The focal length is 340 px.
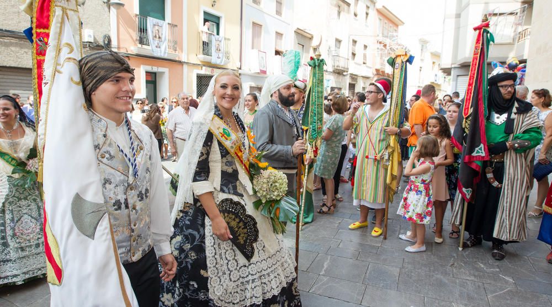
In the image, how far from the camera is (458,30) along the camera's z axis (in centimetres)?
1986

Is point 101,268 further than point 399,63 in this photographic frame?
No

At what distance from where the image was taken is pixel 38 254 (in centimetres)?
336

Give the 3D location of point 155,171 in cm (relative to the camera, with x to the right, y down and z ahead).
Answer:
(-66, 10, 187)

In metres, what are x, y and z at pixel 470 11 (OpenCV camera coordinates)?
(10.47, -7.62, 18.28)

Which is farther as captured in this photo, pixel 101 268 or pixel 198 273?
pixel 198 273

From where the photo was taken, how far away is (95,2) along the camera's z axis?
40.1 ft

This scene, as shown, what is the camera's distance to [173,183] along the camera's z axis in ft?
9.23

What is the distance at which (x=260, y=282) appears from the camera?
2299mm

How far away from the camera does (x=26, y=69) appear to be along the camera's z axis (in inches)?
442

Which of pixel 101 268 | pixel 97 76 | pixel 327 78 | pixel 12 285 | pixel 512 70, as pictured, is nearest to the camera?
pixel 101 268

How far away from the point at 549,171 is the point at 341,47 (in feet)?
79.7

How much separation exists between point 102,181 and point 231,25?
17480 mm

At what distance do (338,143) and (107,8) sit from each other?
11.4m

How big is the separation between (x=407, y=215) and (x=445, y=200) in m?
0.59

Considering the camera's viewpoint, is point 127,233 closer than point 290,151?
Yes

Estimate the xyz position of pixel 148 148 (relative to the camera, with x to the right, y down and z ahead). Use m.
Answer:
(-0.68, -0.02, 1.81)

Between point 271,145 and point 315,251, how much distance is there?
1.43m

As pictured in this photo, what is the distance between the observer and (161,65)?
1466 cm

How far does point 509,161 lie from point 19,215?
517 centimetres

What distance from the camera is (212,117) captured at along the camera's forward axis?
7.70ft

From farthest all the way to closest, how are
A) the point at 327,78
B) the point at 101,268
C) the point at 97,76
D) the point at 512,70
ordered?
the point at 327,78
the point at 512,70
the point at 97,76
the point at 101,268

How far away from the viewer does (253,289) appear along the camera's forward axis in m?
2.25
